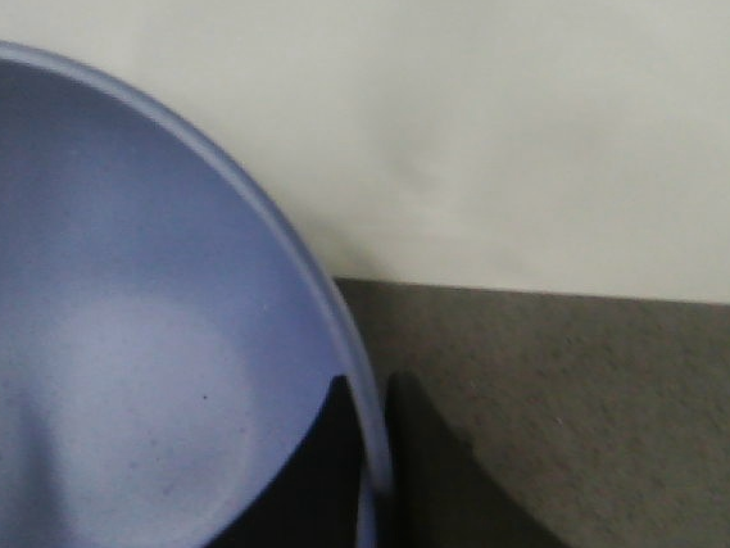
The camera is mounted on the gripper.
[request] In terms of depth, which comes first from the camera: the surface at 353,501 or the surface at 617,327?
[reply] surface at 353,501
[request] Can you tell how much farther the camera is from the surface at 359,544 than from the surface at 526,533, in mm? Just the number.
[reply] 31
[request] How far from the surface at 526,533 is the surface at 359,544, in mm? Just the number.
[reply] 38
[request] How much distance separates the camera from the surface at 245,461, in mm? Just the number.
[reply] 156
[request] Quick one: depth of the surface at 619,538, in mm? Just the number.
[reply] 303
